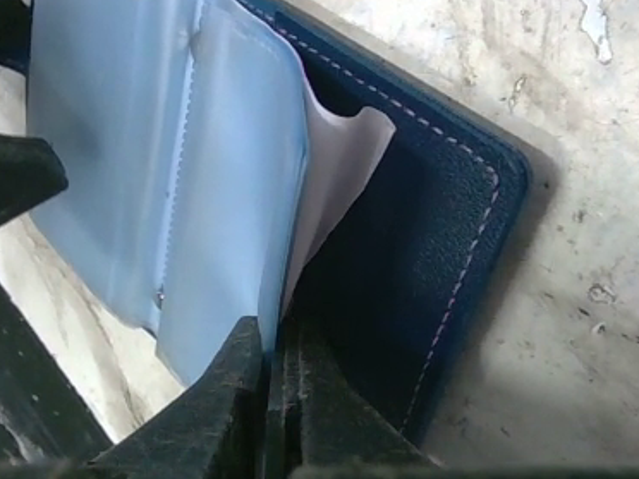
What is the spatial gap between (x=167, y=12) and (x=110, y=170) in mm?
48

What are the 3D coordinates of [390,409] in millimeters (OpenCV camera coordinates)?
(14, 33, 144)

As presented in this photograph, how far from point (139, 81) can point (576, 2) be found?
0.341ft

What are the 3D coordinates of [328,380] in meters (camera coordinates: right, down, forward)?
(0.001, 0.020, 0.107)

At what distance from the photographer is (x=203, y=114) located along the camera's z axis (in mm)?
160

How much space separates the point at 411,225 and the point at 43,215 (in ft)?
0.431

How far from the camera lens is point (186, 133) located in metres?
0.166

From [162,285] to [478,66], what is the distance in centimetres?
10.3

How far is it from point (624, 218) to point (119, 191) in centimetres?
12.7

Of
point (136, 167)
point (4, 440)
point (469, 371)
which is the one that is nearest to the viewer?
point (469, 371)

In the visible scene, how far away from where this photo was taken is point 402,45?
0.125 metres

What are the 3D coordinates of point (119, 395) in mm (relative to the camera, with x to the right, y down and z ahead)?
(-65, 51, 242)

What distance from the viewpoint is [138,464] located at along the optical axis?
0.076 meters

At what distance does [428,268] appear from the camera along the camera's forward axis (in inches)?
5.09

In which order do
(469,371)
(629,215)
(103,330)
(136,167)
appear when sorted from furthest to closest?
(103,330), (136,167), (469,371), (629,215)

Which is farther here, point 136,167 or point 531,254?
point 136,167

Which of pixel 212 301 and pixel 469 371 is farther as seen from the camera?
pixel 212 301

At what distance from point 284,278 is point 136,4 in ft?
0.233

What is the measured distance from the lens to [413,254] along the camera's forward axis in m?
0.131

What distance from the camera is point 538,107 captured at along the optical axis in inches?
4.30

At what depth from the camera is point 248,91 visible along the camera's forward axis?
5.81 inches

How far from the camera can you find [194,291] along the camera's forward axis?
0.575 ft
